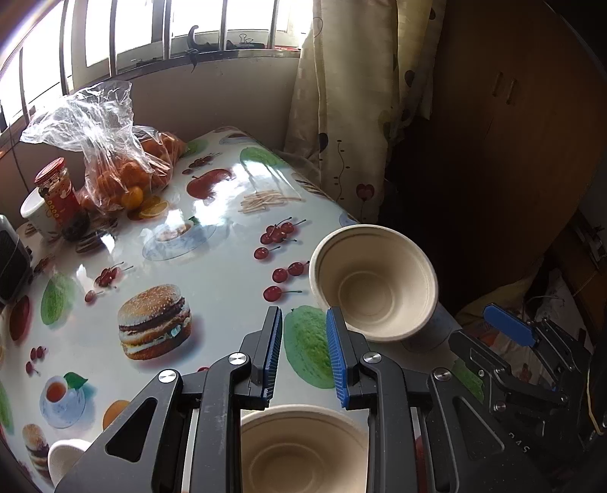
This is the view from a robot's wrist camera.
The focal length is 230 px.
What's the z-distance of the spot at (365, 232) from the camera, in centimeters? 25.0 cm
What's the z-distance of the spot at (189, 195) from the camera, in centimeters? 34.3 cm
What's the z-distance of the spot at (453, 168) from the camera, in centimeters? 67.2 cm
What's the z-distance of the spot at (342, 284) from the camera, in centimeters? 25.3 cm
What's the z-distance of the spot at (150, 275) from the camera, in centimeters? 24.1 cm
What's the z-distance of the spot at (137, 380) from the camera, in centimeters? 16.3 cm
